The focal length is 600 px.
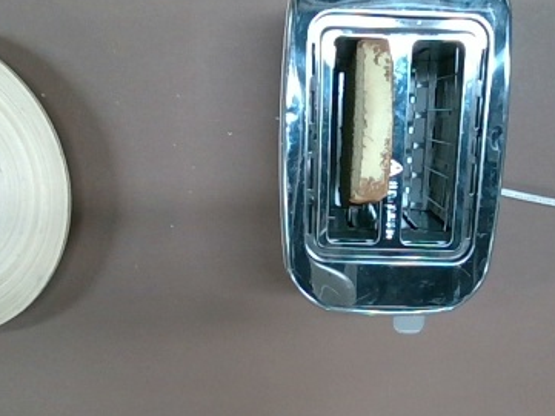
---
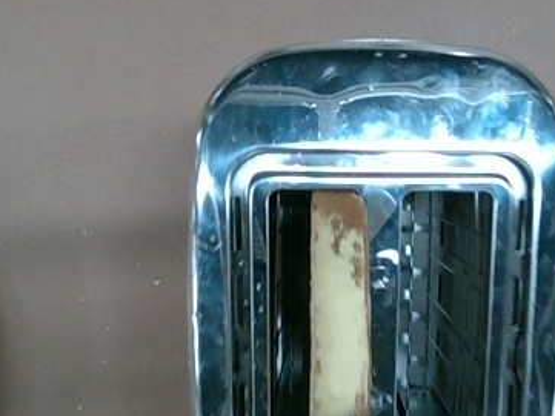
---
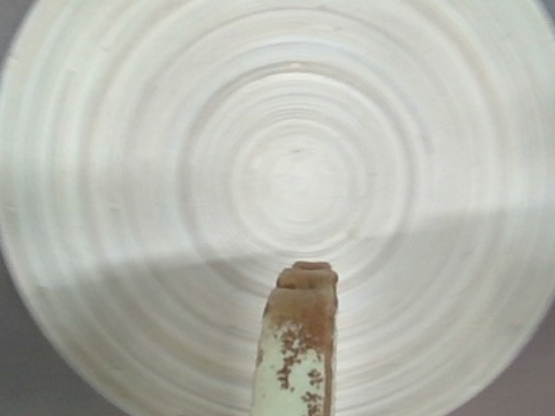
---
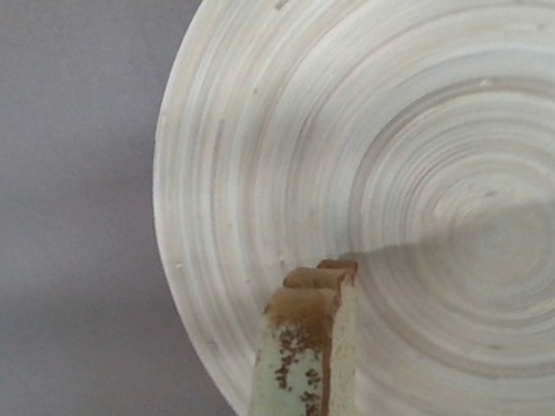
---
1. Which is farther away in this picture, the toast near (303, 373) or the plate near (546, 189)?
plate
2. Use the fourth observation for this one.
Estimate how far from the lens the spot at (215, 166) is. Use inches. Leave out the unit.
10.7
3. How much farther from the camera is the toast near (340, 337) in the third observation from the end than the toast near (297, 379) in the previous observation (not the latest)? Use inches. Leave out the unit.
3.1
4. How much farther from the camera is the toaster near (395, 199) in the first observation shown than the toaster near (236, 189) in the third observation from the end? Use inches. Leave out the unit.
7.0
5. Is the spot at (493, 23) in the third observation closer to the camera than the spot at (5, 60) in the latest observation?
yes
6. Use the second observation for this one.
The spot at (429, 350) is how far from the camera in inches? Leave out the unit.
13.1
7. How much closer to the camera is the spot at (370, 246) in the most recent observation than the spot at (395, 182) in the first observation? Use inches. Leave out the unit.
5.4
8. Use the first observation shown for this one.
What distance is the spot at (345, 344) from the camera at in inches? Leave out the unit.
24.2
